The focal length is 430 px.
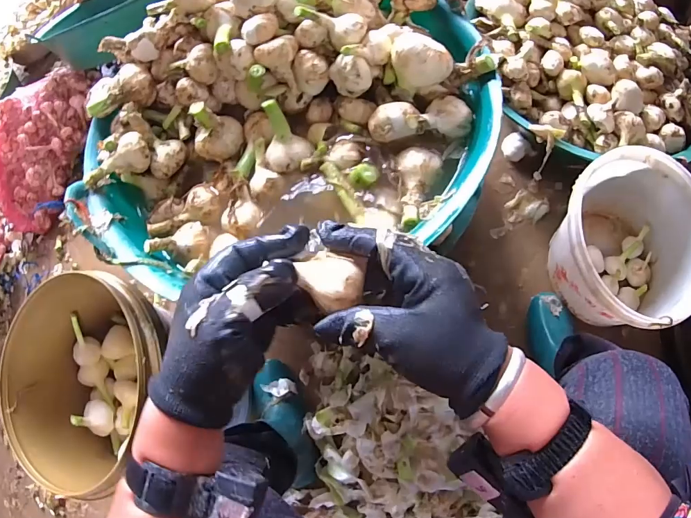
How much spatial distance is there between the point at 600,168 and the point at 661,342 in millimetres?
388

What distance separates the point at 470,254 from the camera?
2.492ft

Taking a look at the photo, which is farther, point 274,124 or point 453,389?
point 274,124

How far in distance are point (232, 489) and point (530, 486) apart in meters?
0.192

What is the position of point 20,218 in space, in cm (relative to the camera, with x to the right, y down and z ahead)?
(-91.9, -14.7, 96.5)

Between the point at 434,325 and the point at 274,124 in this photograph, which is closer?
the point at 434,325

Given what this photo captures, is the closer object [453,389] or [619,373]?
[453,389]

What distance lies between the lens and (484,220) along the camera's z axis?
0.766m

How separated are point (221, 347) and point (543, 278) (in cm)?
65.1

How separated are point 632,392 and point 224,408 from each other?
0.300 metres

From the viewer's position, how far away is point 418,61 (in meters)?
0.418

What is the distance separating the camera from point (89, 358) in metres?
0.601

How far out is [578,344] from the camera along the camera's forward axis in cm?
51.7

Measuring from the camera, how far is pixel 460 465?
27.8cm

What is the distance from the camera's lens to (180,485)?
24.0cm

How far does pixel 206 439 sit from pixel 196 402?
3.4 centimetres

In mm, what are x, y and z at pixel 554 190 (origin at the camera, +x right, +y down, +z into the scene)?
(420, -147, 781)

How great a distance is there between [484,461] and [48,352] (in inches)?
24.48

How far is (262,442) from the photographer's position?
53.3 cm

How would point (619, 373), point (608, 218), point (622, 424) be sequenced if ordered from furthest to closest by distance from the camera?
point (608, 218) → point (619, 373) → point (622, 424)

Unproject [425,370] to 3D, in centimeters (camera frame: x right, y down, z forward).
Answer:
(4.7, 6.3, 23.8)

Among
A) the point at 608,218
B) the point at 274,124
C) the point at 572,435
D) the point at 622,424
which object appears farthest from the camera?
the point at 608,218

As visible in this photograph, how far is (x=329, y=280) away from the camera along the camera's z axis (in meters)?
0.274
